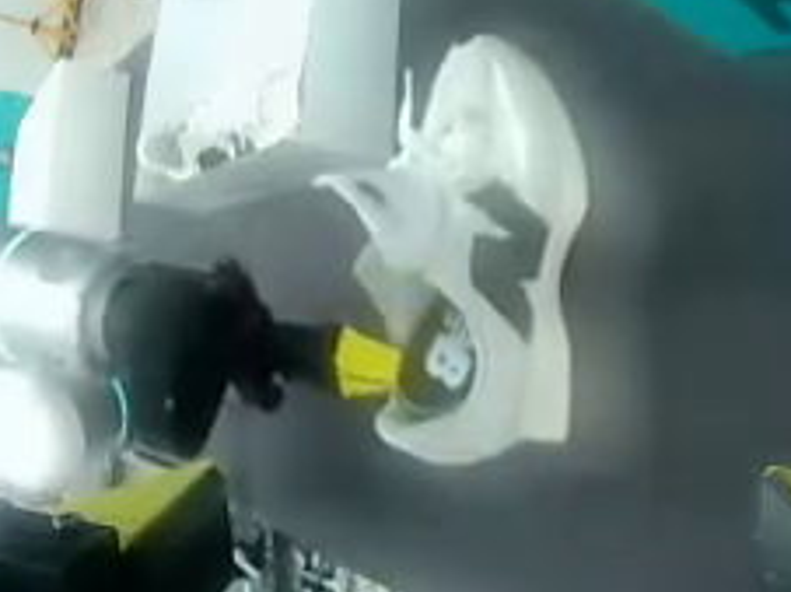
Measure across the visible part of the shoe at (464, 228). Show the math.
Actual span ≈ 25.0 cm
Endpoints: (431, 87), (516, 441)
Span in pixels = √((516 - 431)² + (441 - 87)²) = 364 px
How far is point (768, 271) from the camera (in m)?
0.396
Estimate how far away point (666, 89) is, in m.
0.456
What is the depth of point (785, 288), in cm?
38.7
